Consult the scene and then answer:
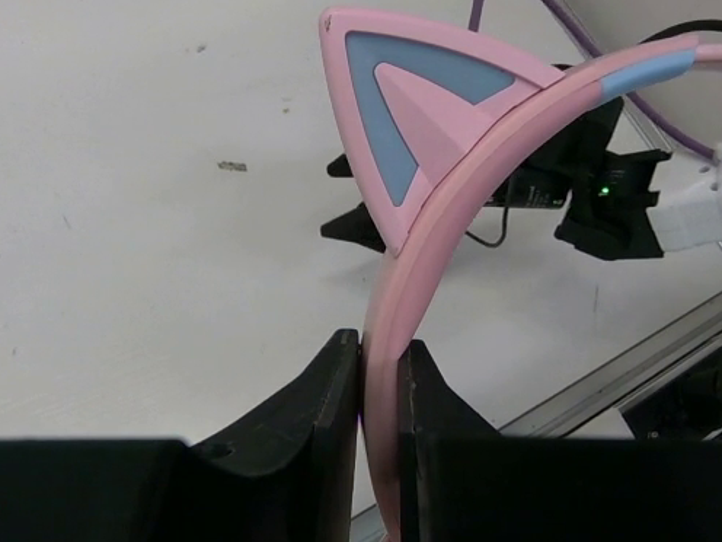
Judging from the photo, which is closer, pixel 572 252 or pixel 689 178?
pixel 689 178

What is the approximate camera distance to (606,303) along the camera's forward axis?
0.671 metres

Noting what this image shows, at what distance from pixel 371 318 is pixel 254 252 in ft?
1.620

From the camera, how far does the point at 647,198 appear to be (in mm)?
408

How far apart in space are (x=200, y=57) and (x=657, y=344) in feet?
2.121

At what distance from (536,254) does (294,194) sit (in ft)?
0.965

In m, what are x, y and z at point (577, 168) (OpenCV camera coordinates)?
(0.165, -0.078, 0.425)

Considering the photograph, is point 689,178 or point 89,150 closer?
point 689,178

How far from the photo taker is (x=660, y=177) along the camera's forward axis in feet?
1.358

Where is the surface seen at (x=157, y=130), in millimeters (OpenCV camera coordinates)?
(-221, -154, 645)

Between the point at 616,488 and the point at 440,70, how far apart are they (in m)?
0.103

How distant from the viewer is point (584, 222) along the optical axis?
43.6 centimetres

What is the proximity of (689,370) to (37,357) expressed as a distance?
68.3 centimetres

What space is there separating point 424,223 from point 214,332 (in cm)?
47.6

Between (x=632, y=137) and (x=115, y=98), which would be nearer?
(x=115, y=98)

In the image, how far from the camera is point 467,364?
605 millimetres

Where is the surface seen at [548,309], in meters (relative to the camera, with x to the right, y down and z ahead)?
(0.218, 0.045, 0.651)

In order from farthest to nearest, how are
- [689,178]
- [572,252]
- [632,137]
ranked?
[632,137], [572,252], [689,178]

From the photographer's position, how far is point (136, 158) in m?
0.627

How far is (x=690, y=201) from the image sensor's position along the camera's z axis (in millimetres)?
389

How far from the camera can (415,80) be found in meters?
0.119

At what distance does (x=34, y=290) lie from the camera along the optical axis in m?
0.551

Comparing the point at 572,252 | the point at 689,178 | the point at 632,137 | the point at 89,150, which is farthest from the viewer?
the point at 632,137
